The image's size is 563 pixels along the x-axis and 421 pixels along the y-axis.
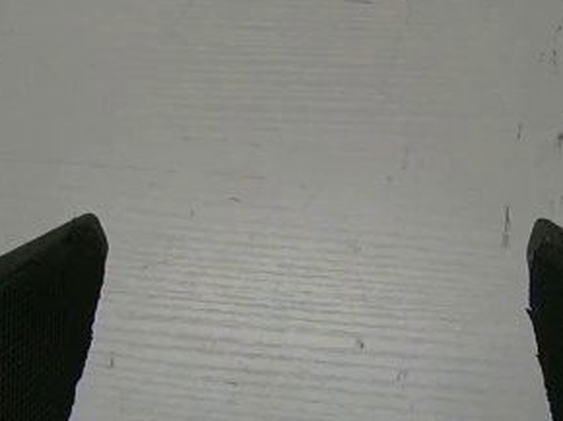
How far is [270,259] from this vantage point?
0.266 meters

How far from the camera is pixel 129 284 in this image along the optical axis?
10.52 inches

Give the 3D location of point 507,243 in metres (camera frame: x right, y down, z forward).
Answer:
(0.078, 0.011, 0.258)

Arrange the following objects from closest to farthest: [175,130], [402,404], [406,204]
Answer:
1. [402,404]
2. [406,204]
3. [175,130]

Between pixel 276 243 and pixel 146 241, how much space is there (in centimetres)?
4.6

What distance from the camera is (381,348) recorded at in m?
0.249

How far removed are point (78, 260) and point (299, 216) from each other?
13.7 centimetres

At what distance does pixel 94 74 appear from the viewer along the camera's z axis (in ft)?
0.999

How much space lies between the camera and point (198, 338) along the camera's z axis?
0.844ft

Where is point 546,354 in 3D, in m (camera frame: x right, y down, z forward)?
(0.046, 0.025, 0.131)

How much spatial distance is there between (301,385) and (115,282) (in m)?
0.073

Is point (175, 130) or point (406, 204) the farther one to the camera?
point (175, 130)

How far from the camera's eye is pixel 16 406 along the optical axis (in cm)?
11.7

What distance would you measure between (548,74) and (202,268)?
14.9 centimetres

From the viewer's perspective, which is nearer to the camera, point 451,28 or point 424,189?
point 424,189

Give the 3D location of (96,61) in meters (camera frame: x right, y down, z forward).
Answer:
(-0.074, -0.060, 0.307)

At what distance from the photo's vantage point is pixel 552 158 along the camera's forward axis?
269 mm

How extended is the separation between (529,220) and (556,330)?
0.470 feet

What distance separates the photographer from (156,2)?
0.317 meters

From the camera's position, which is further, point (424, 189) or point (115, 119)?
point (115, 119)

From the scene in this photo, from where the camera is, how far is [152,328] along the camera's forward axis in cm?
26.0

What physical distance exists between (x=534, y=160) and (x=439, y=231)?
4.6 centimetres

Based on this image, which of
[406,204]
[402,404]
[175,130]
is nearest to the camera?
[402,404]
